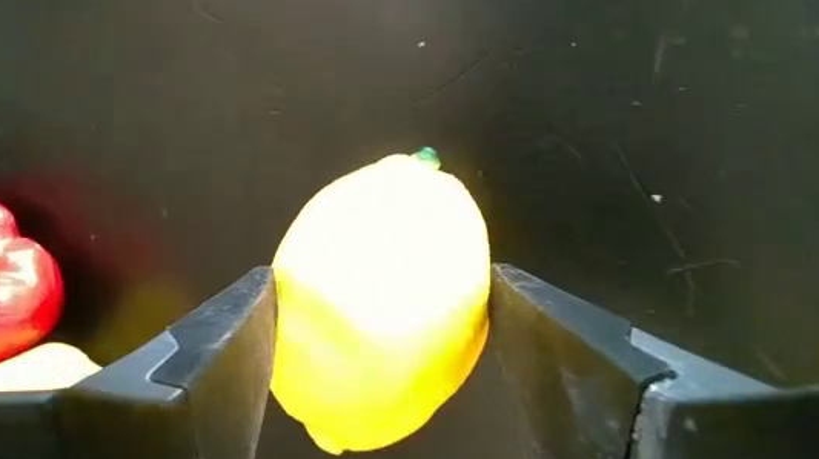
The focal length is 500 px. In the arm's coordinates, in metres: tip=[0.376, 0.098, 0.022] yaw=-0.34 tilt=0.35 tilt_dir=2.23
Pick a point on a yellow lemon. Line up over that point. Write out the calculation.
Yellow lemon: at (381, 286)
Spot straight below the gripper: (393, 287)
Error right in the picture ≈ 0.001 m
Error up in the picture ≈ 0.004 m
Picture right, in the arm's axes = (cos(yaw), sin(yaw)) = (cos(-0.34), sin(-0.34)) = (0.943, -0.333)
Picture up, in the arm's axes = (-sin(yaw), cos(yaw)) = (0.333, 0.943)
Move = error right × picture right + error up × picture up = 0.001 × (0.943, -0.333) + 0.004 × (0.333, 0.943) = (0.002, 0.003) m
Goal = tip + move = (0.376, 0.098) + (0.002, 0.003) = (0.378, 0.101) m
Distance to move = √(0.002² + 0.003²) = 0.004 m
Lined up before moving (within 0.02 m)? 0.004 < 0.02, so yes
